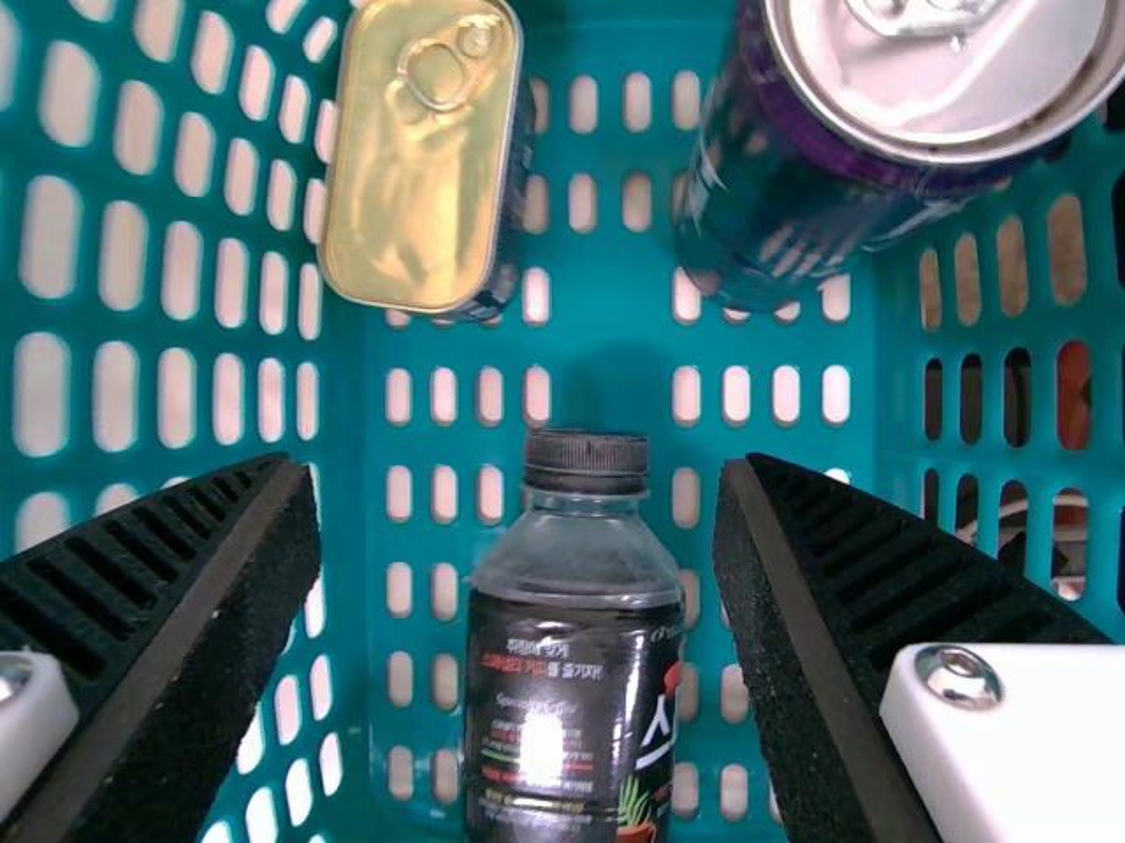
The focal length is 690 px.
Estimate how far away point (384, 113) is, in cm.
21.5
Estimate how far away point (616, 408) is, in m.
0.257
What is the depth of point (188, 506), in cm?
10.0
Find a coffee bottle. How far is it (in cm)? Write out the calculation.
Location: (570, 703)
Endpoints: (467, 634), (681, 639)
Span in the image = sqrt((681 - 467)^2 + (639 - 634)^2) = 214 px
Physical span: about 6.2 cm
Depth = focal length * physical span / span in the image = 690 * 6.2 / 214 = 20.0 cm
